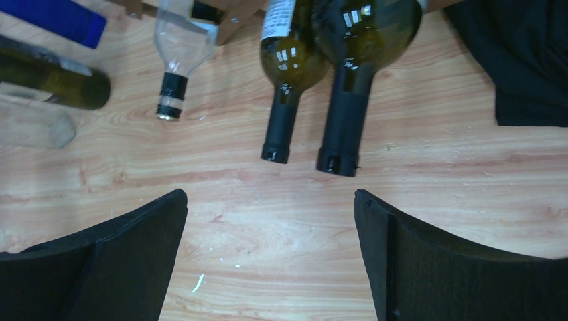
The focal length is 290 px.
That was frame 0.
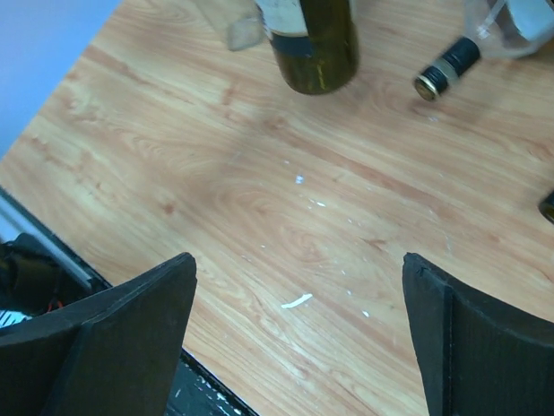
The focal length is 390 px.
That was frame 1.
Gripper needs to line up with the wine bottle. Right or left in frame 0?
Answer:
Left.
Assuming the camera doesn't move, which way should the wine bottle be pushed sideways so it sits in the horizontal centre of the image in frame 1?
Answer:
Left.
